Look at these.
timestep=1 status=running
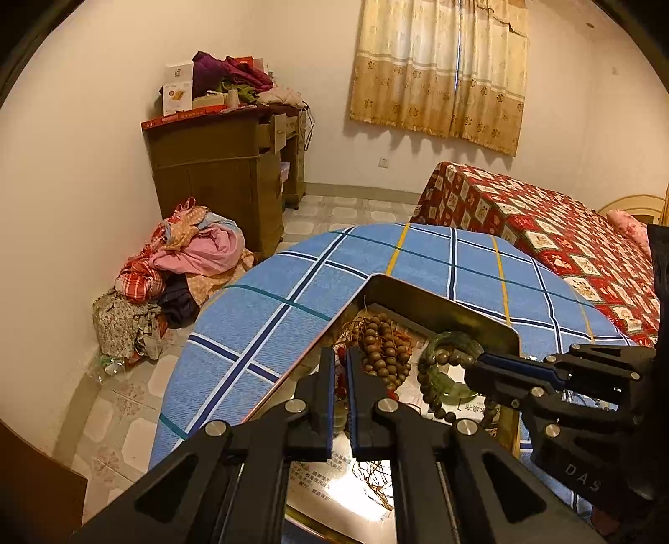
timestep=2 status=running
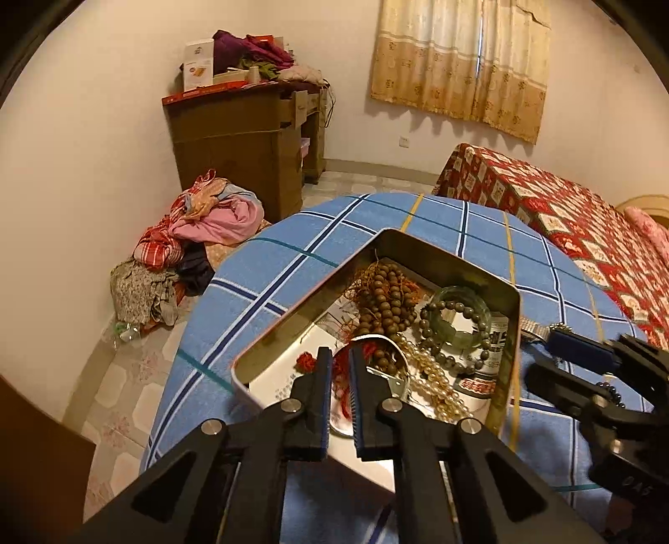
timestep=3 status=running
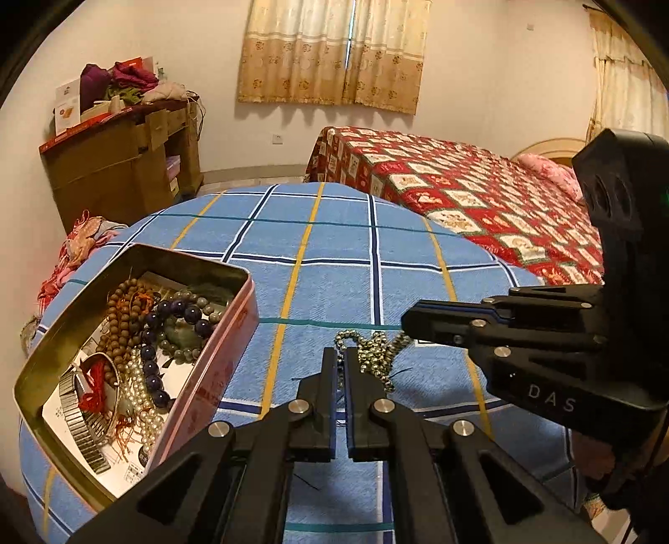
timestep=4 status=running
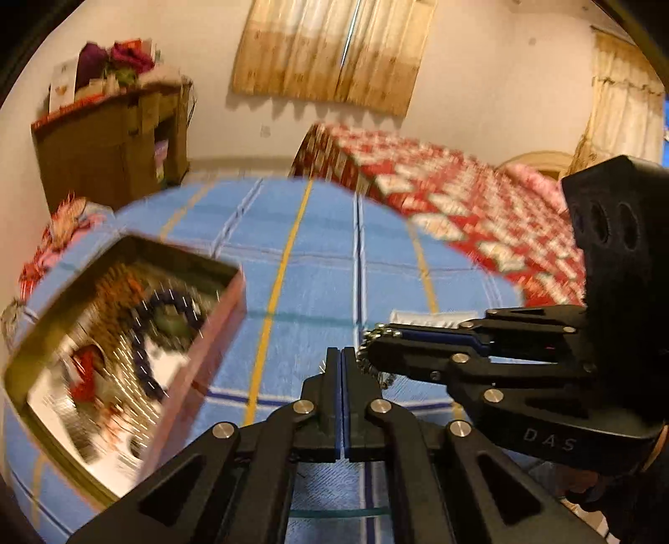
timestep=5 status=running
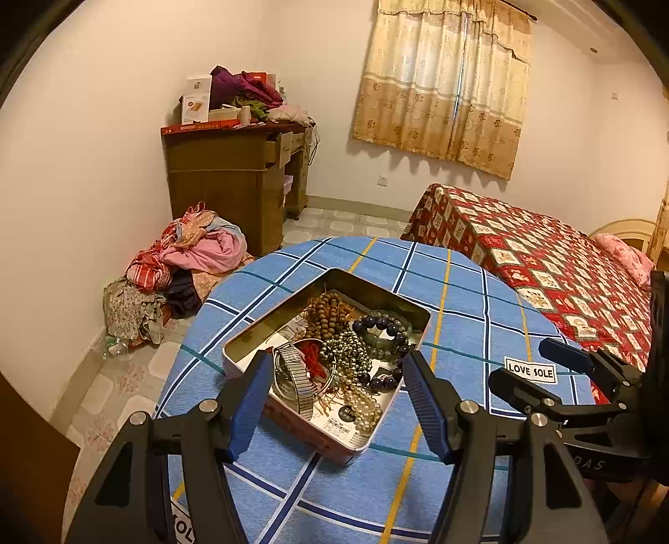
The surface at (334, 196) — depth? 225.6 cm
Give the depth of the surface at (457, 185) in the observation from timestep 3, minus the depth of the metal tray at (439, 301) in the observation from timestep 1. 33.2 cm
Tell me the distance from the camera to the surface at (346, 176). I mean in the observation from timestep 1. 205.8 cm
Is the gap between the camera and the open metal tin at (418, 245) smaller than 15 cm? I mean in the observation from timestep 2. no
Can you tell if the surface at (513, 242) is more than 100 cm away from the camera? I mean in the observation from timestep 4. no
